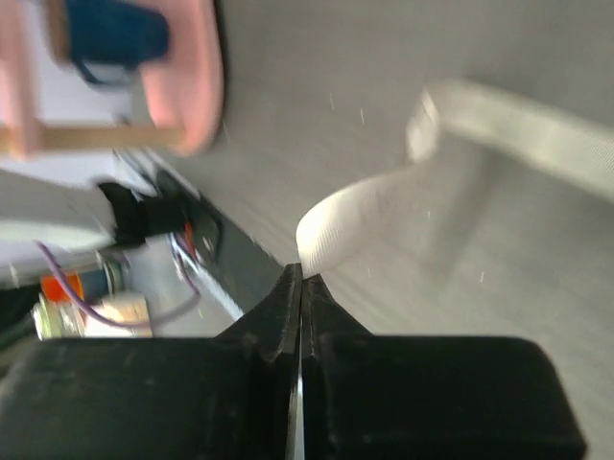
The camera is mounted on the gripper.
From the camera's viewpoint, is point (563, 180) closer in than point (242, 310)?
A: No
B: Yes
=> B
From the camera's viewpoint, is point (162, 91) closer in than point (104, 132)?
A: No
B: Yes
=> A
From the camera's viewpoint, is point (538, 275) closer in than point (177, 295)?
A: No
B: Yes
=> B
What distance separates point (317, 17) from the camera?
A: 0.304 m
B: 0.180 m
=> A
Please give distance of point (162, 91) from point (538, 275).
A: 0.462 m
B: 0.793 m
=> A
